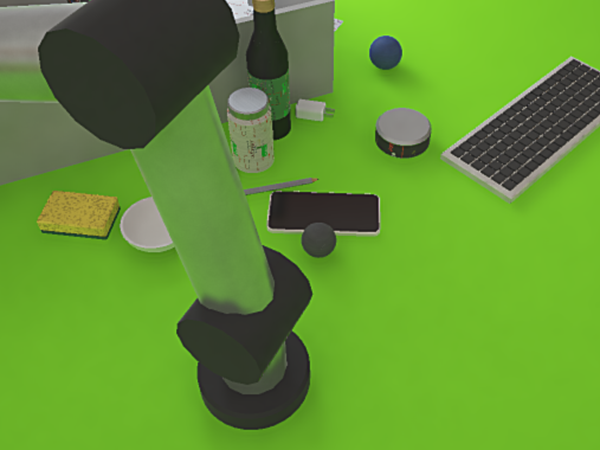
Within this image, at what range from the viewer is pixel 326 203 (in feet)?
3.31

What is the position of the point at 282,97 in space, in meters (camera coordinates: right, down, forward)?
(-0.025, -0.187, 1.056)

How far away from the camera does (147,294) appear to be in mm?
924

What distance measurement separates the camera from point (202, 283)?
655 millimetres

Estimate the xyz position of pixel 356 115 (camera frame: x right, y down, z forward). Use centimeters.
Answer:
(9.2, -17.6, 114.6)

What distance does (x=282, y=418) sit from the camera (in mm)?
793

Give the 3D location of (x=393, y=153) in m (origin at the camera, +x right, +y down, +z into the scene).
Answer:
(0.141, -0.108, 1.071)

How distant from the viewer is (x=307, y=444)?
0.78 metres

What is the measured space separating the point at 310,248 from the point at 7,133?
0.44 metres

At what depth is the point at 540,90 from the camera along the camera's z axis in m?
1.16

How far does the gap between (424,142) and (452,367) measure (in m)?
0.37

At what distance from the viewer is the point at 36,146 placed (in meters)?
1.03

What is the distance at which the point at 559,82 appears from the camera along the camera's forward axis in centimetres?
117.4

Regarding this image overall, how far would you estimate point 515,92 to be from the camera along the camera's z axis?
1179 mm

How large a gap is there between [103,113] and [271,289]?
25.4 cm
